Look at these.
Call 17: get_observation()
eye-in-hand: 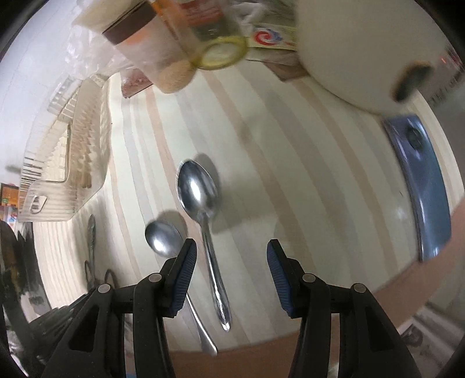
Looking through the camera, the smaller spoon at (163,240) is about 14.7cm away.
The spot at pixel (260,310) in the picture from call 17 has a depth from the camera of 13.6cm.
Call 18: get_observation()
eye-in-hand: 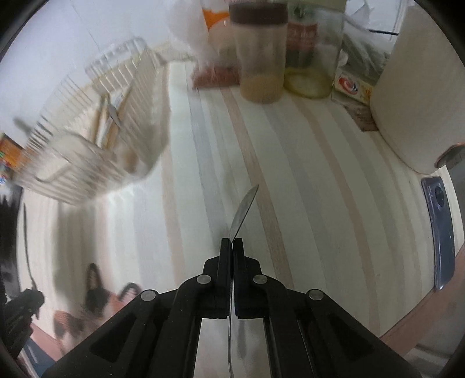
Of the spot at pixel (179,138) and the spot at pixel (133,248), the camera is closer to the spot at pixel (133,248).
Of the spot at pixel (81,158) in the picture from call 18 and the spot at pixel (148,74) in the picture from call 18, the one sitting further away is the spot at pixel (148,74) in the picture from call 18.
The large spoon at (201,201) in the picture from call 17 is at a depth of 14.6cm.
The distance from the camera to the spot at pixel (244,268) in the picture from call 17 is 14.4cm.
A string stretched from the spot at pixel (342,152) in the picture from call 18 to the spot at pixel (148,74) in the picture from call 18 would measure 29.9cm.
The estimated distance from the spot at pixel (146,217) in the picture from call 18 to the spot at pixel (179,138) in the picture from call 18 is 9.6cm.
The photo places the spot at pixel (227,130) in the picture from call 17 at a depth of 16.3cm.
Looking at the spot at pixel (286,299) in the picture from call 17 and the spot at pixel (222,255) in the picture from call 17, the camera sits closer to the spot at pixel (286,299) in the picture from call 17.
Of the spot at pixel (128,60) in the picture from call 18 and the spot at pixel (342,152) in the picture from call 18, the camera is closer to the spot at pixel (342,152) in the picture from call 18.
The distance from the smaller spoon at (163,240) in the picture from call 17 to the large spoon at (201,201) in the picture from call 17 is 4.9cm.
